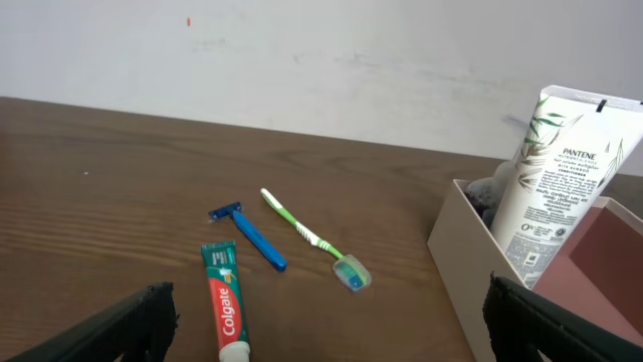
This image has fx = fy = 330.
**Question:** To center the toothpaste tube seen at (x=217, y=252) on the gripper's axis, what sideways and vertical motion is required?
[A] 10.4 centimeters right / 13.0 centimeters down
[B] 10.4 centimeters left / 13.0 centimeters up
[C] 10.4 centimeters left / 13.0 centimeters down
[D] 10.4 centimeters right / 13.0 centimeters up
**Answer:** [C] 10.4 centimeters left / 13.0 centimeters down

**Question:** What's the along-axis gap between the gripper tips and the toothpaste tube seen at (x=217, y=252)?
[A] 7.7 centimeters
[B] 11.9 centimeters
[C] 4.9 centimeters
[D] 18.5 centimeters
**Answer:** [D] 18.5 centimeters

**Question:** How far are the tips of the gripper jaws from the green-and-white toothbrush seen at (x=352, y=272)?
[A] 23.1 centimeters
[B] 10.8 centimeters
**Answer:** [A] 23.1 centimeters

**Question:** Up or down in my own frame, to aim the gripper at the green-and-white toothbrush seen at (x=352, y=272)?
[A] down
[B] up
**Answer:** [A] down

